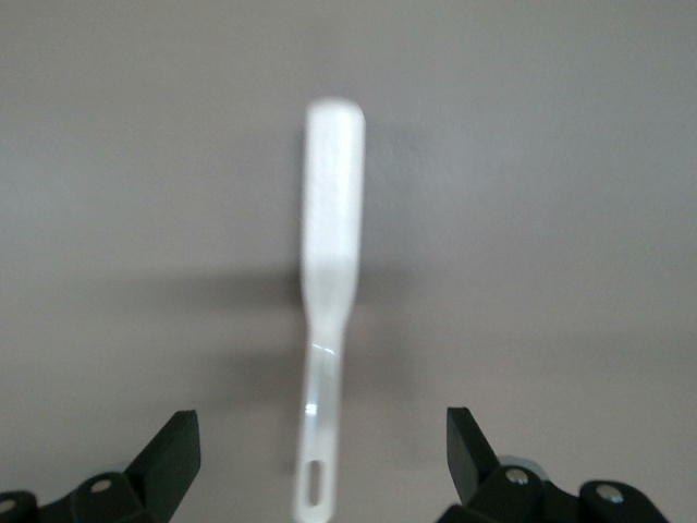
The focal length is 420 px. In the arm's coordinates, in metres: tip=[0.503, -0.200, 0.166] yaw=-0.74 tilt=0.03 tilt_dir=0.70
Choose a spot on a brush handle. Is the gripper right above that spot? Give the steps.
Brush handle: pixel (334, 133)
Going straight down, the gripper lands at: (333, 334)
Offset right in the picture ≈ 0.004 m
Offset up in the picture ≈ 0.135 m
Picture right, in the arm's axes = (cos(yaw), sin(yaw)) = (cos(-0.74), sin(-0.74)) = (0.738, -0.674)
Picture up, in the arm's axes = (-sin(yaw), cos(yaw)) = (0.674, 0.738)
Move = offset right × picture right + offset up × picture up = 0.004 × (0.738, -0.674) + 0.135 × (0.674, 0.738) = (0.094, 0.097) m
New position = tip + move = (0.503, -0.200) + (0.094, 0.097) = (0.597, -0.103) m
Distance to move = √(0.094² + 0.097²) = 0.135 m
Lined up (within 0.02 m)? 0.135 ≥ 0.02, so no
